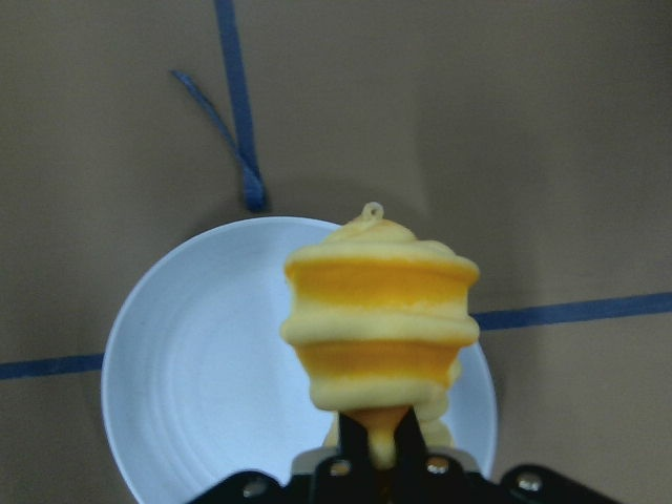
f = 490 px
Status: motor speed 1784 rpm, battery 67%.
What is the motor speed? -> The motor speed is 1784 rpm.
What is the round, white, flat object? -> It is a plate.
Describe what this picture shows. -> A black gripper holds a soft-looking yellow and orange ridged object above a white plate on a brownish surface marked with blue lines.
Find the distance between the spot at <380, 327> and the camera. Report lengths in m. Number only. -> 0.125
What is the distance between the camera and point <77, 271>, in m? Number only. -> 0.279
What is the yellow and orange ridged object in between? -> The black gripper fingers
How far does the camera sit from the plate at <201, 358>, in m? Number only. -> 0.274
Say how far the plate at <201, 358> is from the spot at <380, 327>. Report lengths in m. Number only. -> 0.178
